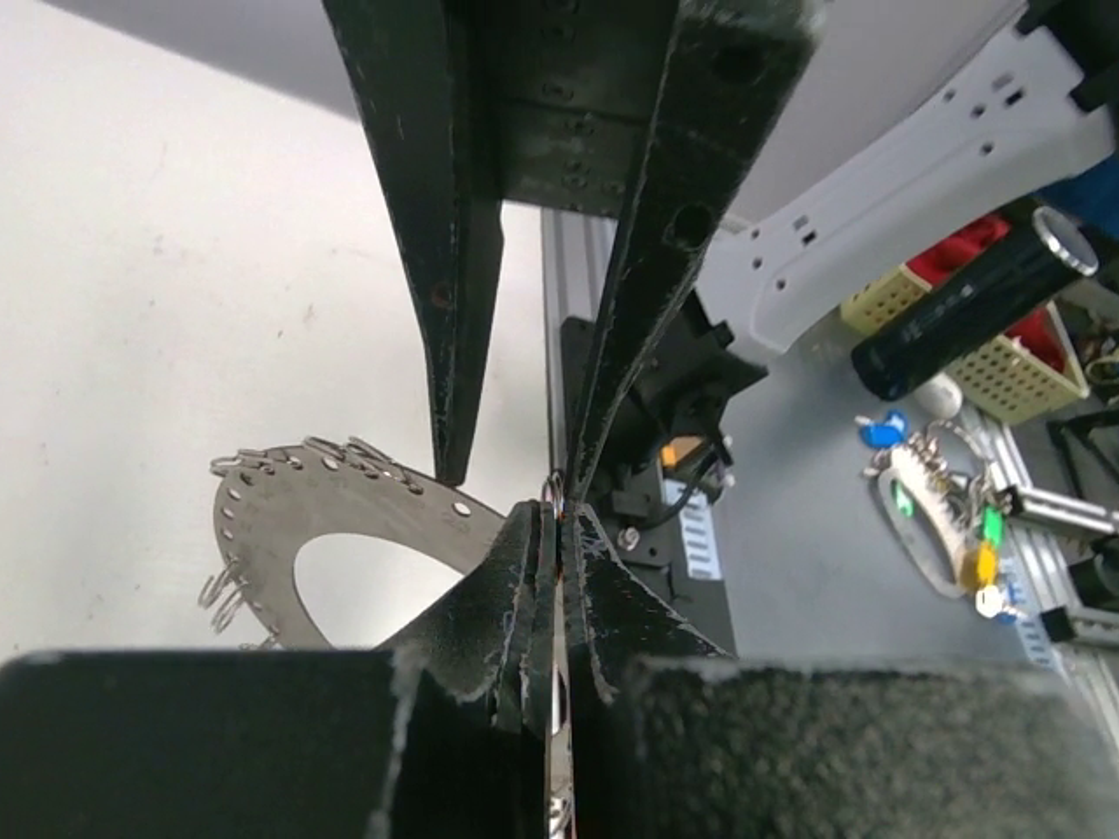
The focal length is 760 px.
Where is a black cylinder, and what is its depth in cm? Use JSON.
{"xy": [1028, 266], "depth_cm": 61.9}
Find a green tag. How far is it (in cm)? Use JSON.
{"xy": [992, 528], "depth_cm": 71.4}
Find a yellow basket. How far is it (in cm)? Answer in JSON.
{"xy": [1007, 380], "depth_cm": 79.1}
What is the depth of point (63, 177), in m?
0.44
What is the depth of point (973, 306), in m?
0.66
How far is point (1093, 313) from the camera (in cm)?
303.2
